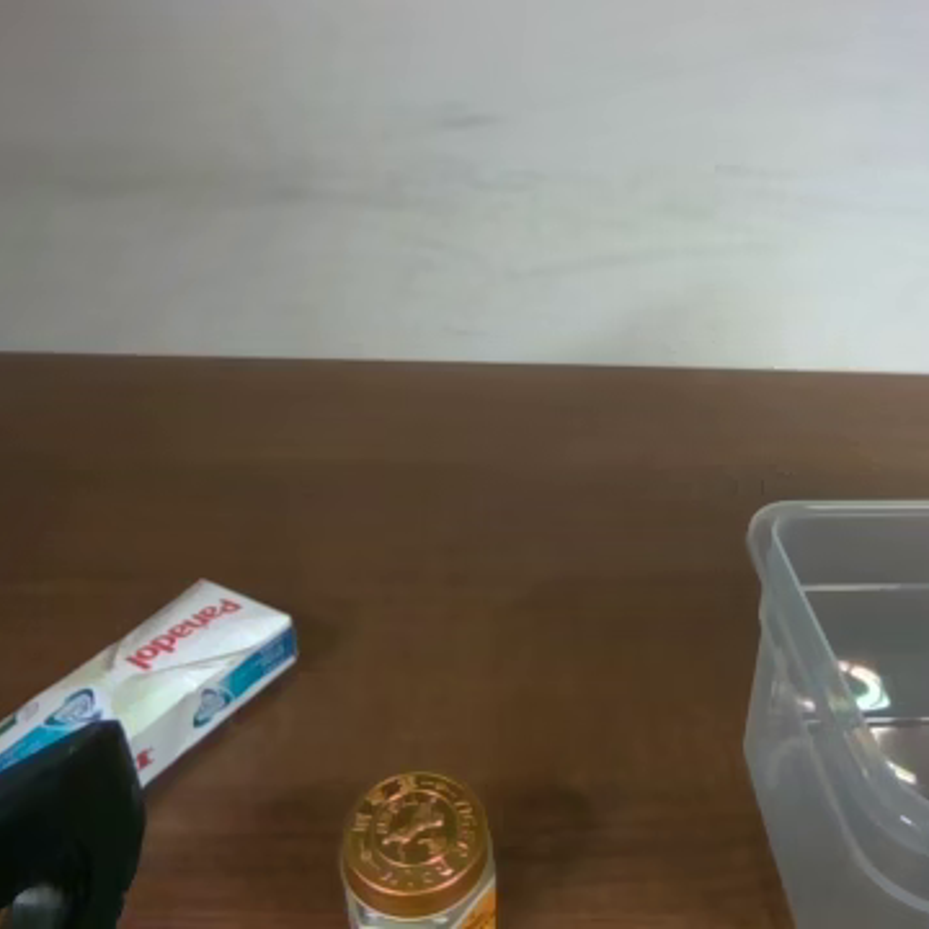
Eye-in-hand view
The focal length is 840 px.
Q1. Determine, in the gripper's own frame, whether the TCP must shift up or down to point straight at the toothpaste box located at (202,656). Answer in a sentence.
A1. In the tool frame, the vertical direction toward the toothpaste box located at (202,656) is down.

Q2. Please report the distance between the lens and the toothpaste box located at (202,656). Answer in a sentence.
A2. The image puts the toothpaste box at a depth of 31.2 cm.

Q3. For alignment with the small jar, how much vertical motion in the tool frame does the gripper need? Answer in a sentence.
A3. Seen from the wrist camera, the small jar sits off the gripper axis vertically, at 11.8 cm down.

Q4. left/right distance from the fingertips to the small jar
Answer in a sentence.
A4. The left-right offset of the small jar with respect to the end effector is 3.3 cm to the left.

